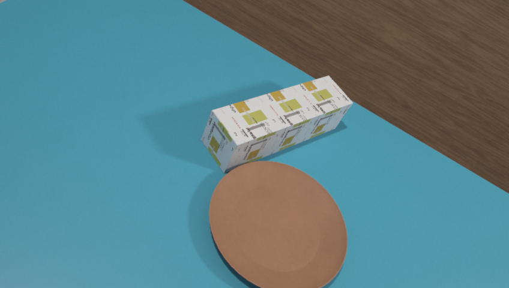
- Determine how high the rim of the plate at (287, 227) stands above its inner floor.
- Approx. 0.5 in
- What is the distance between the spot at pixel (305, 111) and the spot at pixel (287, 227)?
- Approx. 6.5 in
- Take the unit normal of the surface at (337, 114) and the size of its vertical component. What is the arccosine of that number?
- Approx. 90°
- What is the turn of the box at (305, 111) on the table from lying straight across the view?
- Approx. 35°
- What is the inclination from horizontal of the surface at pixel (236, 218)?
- Approx. 0°
